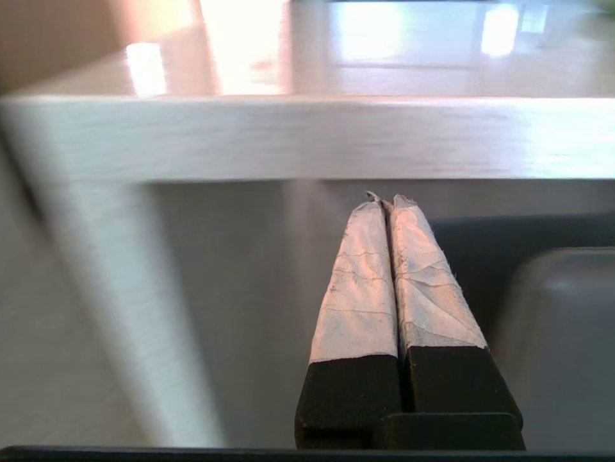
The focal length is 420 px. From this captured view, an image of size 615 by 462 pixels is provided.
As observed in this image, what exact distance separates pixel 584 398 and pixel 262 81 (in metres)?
0.231

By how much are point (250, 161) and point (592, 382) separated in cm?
20.4

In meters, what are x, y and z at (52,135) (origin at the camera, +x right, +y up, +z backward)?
(-0.106, 0.040, -0.184)

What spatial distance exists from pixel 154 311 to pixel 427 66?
204 millimetres

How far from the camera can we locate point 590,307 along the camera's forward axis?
0.565 feet

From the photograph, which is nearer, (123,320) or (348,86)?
(348,86)

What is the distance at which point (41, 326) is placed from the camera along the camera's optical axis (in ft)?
3.948

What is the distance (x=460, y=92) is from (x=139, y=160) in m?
0.144

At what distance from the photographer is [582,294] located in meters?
0.172

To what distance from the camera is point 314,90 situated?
0.597ft

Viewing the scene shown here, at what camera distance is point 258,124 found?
179 mm

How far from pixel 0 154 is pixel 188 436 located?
1320mm

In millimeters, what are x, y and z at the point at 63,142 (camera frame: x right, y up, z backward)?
(-103, 38, -185)

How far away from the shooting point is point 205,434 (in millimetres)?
302

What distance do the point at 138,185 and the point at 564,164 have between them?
0.196 metres

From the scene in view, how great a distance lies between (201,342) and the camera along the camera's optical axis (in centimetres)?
26.9

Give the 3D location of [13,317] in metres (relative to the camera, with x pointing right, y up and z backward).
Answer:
(-0.809, -0.239, -1.214)

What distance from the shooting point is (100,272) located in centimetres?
22.3

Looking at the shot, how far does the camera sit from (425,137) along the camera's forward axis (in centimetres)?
17.8

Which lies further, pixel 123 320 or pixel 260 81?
pixel 123 320

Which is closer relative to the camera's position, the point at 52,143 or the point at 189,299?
the point at 52,143
